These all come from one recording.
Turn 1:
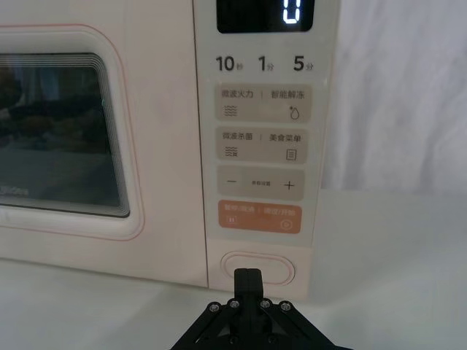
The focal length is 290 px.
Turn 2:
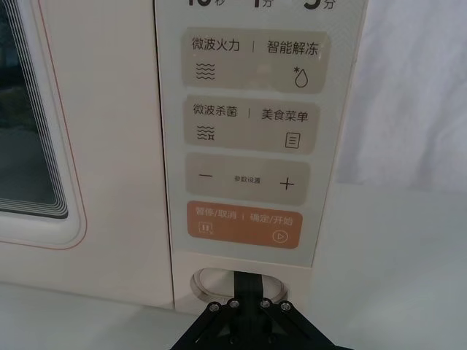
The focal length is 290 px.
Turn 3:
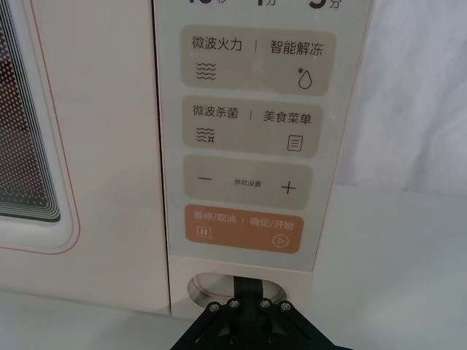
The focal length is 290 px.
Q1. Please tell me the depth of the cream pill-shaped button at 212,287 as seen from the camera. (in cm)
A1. The depth is 17.7 cm.

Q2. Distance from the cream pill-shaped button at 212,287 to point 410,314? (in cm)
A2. Roughly 14.8 cm.

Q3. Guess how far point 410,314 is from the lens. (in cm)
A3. The camera is 20.7 cm from point 410,314.

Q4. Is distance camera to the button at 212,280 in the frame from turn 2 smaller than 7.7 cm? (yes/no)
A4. no

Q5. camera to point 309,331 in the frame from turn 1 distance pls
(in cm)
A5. Depth: 12.1 cm.

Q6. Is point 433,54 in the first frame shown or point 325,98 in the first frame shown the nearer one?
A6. Point 325,98 in the first frame shown sits closer.

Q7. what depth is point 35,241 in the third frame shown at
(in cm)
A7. Roughly 16.7 cm from the viewpoint.

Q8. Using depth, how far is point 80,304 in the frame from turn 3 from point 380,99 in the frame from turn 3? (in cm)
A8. My estimate is 44.1 cm.

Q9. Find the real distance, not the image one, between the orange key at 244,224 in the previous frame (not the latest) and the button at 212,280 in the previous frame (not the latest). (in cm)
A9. About 4.7 cm, straight-line.

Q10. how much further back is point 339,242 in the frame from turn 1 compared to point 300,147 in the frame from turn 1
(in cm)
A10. Around 13.8 cm deeper.

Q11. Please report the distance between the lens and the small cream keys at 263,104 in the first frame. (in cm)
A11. Roughly 17.3 cm.

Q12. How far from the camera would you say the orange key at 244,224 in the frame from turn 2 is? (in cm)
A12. I'd estimate 14.6 cm.

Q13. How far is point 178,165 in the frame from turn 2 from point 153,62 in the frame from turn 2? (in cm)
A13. It comes to 4.6 cm.

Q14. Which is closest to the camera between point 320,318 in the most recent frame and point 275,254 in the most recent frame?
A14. Point 275,254 in the most recent frame is closer to the camera.

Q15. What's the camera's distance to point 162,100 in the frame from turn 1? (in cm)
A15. Roughly 18.5 cm.

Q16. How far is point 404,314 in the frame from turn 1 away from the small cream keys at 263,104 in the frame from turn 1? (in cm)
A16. I'd say 20.6 cm.

